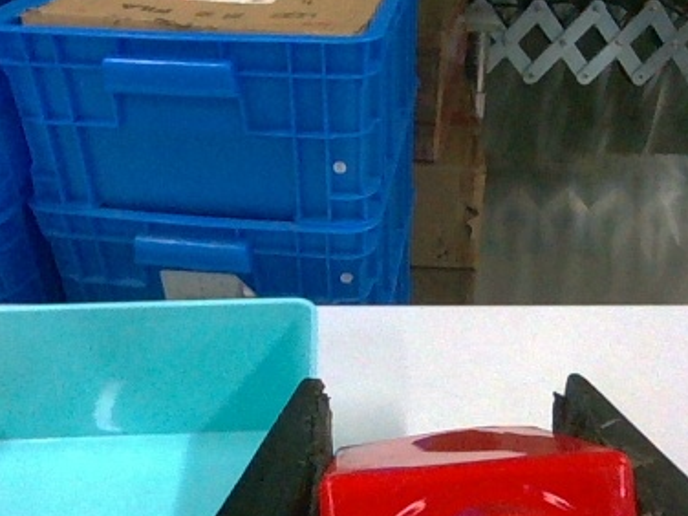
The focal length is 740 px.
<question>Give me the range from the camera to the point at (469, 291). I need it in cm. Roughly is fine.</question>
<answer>approx. 111 cm</answer>
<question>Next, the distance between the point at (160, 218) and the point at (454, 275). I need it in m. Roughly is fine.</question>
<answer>approx. 0.57 m</answer>
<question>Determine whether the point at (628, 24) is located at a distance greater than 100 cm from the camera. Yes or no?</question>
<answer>yes</answer>
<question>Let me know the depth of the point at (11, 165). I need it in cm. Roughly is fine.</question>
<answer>approx. 65 cm</answer>
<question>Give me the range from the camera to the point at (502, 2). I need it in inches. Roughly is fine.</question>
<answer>approx. 56 in</answer>
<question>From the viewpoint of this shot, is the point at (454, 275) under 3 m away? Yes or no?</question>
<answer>yes</answer>
